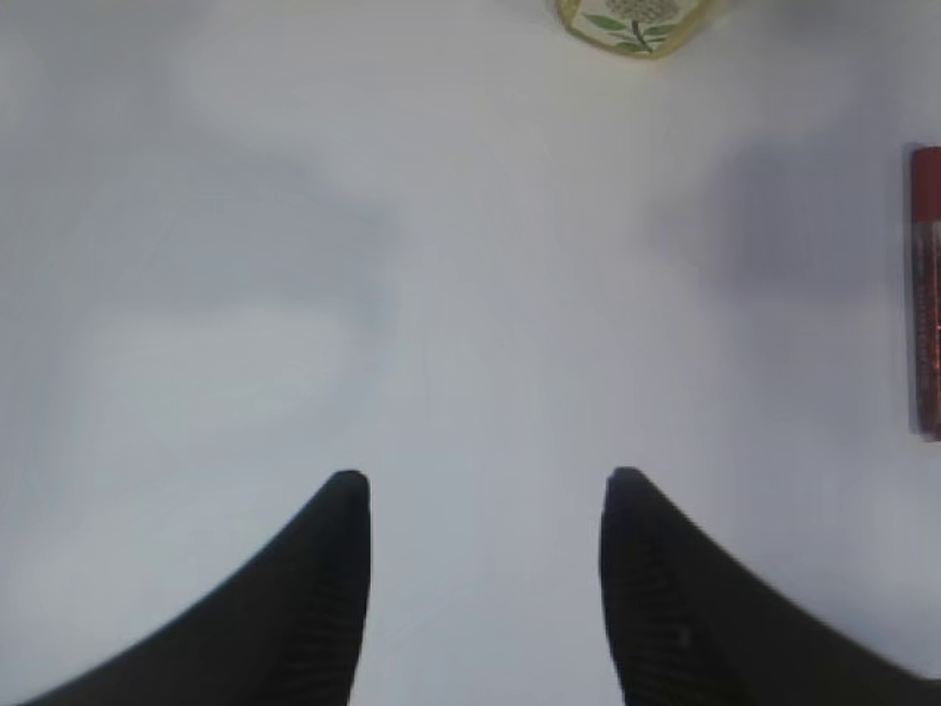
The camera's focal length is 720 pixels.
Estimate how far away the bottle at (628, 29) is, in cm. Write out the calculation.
True span ≈ 5.3 cm
Endpoints: (569, 29), (693, 29)
Span in the image = 693 - 569 = 124 px
Distance = focal length * true span / span in the image = 720 * 5.3 / 124 = 30.8 cm
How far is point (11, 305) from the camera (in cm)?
31.5
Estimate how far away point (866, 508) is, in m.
0.332
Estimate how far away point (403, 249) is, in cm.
32.3
